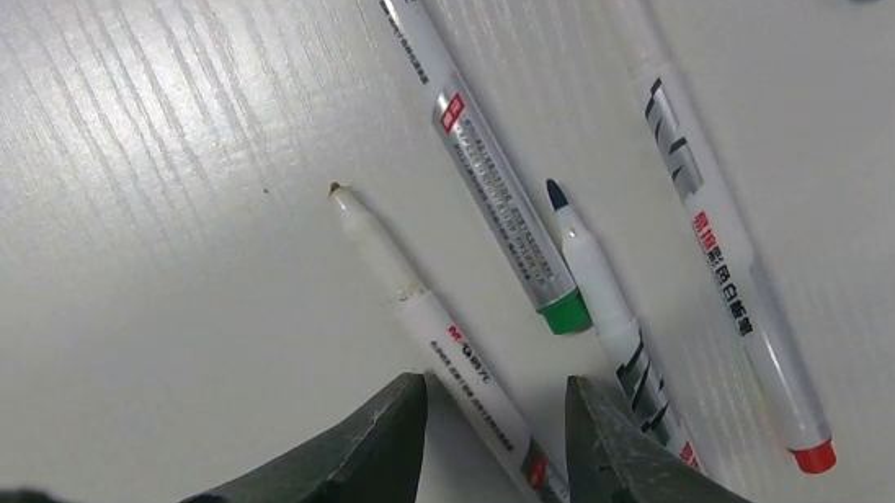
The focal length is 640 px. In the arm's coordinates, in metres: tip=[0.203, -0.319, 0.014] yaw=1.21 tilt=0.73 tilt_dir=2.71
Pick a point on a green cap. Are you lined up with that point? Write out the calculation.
Green cap: pixel (564, 316)
Going straight down, the gripper lands at: (525, 392)
Error right in the image: about 0.009 m
Error up in the image: about 0.018 m
Image right, in the arm's axes = (cos(yaw), sin(yaw)) = (cos(1.21), sin(1.21)) = (0.353, 0.936)
Image up, in the arm's axes = (-sin(yaw), cos(yaw)) = (-0.936, 0.353)
Move = error right * image right + error up * image up = 0.009 * (0.353, 0.936) + 0.018 * (-0.936, 0.353) = (-0.014, 0.015) m
Target = tip + move = (0.203, -0.319) + (-0.014, 0.015) = (0.189, -0.304) m
Distance to move = sqrt((-0.014)^2 + 0.015^2) = 0.021 m
Lined up (within 0.02 m)? 0.021 >= 0.02, so no
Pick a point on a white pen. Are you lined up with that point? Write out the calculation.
White pen: pixel (659, 87)
Going straight down, the gripper lands at: (525, 392)
Error right in the image: about 0.029 m
Error up in the image: about 0.068 m
Image right, in the arm's axes = (cos(yaw), sin(yaw)) = (cos(1.21), sin(1.21)) = (0.353, 0.936)
Image up, in the arm's axes = (-sin(yaw), cos(yaw)) = (-0.936, 0.353)
Move = error right * image right + error up * image up = 0.029 * (0.353, 0.936) + 0.068 * (-0.936, 0.353) = (-0.053, 0.051) m
Target = tip + move = (0.203, -0.319) + (-0.053, 0.051) = (0.150, -0.268) m
Distance to move = sqrt((-0.053)^2 + 0.051^2) = 0.074 m
Lined up (within 0.02 m)? 0.074 >= 0.02, so no
